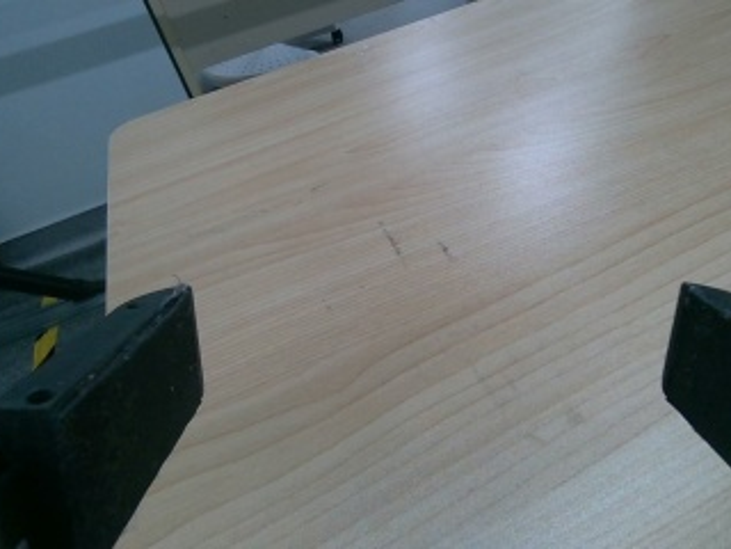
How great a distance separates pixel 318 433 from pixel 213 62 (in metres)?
1.317

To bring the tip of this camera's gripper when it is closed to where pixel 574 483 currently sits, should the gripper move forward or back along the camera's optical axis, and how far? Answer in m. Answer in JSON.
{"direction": "forward", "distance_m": 0.044}

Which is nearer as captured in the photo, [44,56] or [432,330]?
[432,330]

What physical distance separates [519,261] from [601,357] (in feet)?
0.195

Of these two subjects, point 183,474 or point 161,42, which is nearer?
point 183,474

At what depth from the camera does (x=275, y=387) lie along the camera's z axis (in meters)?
0.206

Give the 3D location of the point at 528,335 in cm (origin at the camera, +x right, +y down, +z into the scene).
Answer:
(6.6, 2.5, 19.9)

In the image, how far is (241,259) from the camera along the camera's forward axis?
0.269 m

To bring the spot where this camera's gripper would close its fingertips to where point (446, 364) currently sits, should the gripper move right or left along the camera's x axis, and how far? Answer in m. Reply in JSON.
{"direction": "right", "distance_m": 0.020}

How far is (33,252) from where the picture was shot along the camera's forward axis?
54.27 inches

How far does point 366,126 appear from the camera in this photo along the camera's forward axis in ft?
1.130

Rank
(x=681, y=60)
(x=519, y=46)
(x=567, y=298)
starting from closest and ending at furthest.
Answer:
1. (x=567, y=298)
2. (x=681, y=60)
3. (x=519, y=46)

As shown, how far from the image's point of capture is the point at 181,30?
1218 millimetres

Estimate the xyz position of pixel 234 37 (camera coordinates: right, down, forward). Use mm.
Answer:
(-338, -609, 1273)

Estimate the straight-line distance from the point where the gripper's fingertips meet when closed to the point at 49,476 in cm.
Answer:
7.6

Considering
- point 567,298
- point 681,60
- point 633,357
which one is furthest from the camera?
point 681,60

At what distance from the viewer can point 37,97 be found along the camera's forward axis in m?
1.168

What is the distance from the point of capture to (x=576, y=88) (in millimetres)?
327

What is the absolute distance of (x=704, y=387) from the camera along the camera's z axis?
0.275 ft

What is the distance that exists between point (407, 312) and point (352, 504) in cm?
8.4

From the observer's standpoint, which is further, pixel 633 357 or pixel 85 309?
pixel 85 309

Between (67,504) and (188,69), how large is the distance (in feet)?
4.571

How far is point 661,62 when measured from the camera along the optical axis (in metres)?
0.330

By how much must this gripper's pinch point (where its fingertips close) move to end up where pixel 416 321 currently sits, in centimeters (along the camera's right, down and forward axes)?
(1.0, 1.4, 10.3)

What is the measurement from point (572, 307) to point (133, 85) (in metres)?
1.314

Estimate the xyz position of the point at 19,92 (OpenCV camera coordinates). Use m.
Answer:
(-0.800, -0.420, 1.147)

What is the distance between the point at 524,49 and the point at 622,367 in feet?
0.971
